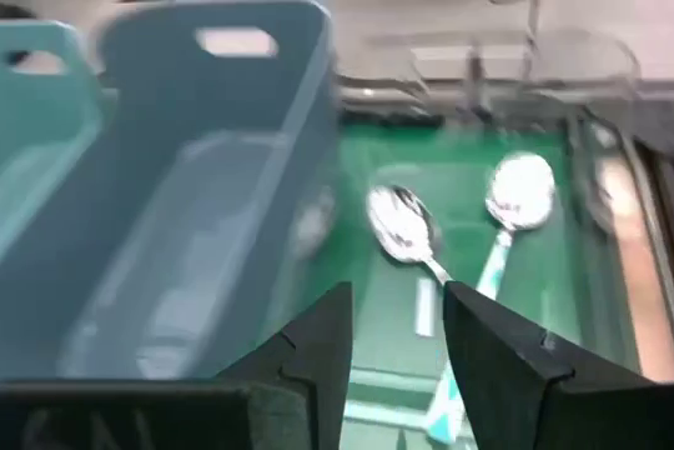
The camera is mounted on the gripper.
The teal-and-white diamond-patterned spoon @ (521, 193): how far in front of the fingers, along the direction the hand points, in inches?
6.9 in.

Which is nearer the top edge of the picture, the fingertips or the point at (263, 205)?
The point at (263, 205).

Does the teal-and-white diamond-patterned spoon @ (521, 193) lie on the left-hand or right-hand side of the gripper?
Right.

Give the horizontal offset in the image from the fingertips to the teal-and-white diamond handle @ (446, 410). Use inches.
1.4 in to the right.

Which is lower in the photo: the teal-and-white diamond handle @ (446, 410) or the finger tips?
The teal-and-white diamond handle @ (446, 410).

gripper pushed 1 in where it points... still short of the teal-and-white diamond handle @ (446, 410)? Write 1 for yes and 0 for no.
1

